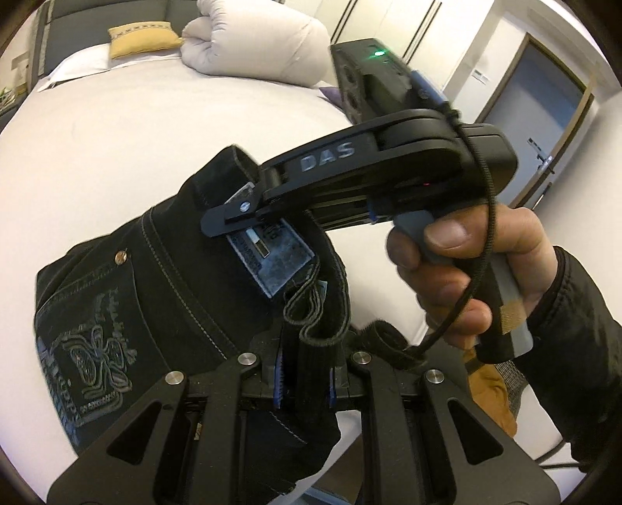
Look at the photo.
Q: Could you estimate how far the white bed @ (116, 147) is from the camera?
A: 36.3cm
Q: What is the range offset of point (141, 124) behind point (228, 385)?
A: 38.1cm
Q: Could you work out the distance between point (121, 149) and the white bed @ (116, 147)?
A: 1.8cm
Q: Please tell me the depth of point (224, 126) as seen from the camera.
A: 55.0cm
Q: camera to point (121, 149) distance pls
A: 36.5cm
